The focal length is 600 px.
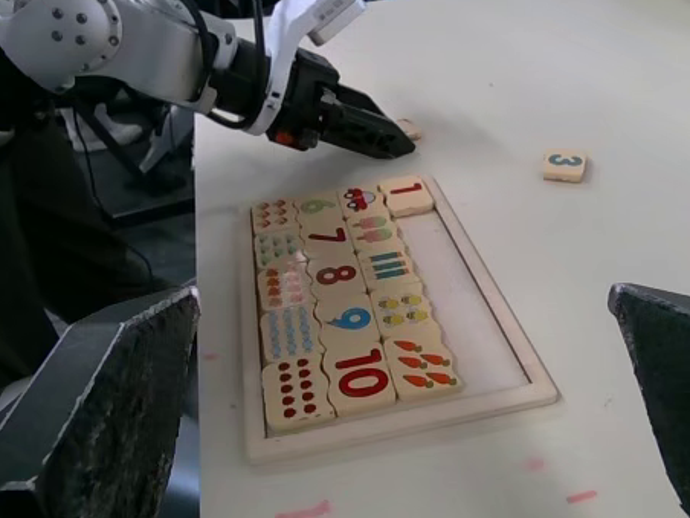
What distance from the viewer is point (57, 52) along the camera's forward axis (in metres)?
0.338

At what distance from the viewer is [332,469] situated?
0.756 feet

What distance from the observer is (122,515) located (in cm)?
6.9

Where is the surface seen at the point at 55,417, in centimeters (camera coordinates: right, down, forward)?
(-3.0, 1.7, 6.1)

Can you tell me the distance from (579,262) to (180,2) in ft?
0.926

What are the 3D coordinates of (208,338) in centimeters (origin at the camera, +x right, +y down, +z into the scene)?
(-7.0, 4.0, 30.0)

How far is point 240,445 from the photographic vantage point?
0.244 metres

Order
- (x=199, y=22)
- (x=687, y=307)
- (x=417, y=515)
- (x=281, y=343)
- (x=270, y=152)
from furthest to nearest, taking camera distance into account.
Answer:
(x=270, y=152), (x=199, y=22), (x=281, y=343), (x=417, y=515), (x=687, y=307)

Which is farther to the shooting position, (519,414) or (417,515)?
(519,414)

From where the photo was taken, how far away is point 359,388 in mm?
255

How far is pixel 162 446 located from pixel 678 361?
7.4 centimetres

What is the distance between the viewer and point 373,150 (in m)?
0.423

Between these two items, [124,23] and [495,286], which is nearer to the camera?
[495,286]

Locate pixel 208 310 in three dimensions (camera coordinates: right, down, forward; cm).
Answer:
(-7.4, 2.8, 31.7)

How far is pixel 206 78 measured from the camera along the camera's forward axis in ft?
1.220

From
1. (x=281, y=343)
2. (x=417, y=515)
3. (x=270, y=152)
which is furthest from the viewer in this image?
(x=270, y=152)

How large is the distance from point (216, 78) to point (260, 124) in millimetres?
40

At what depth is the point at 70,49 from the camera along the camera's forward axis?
337mm

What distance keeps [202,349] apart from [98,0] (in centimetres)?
20.5

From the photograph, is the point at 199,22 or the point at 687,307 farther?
the point at 199,22

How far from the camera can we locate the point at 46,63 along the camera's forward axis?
34.1 centimetres

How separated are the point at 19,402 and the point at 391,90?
19.54 inches

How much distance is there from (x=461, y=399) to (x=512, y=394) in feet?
0.070
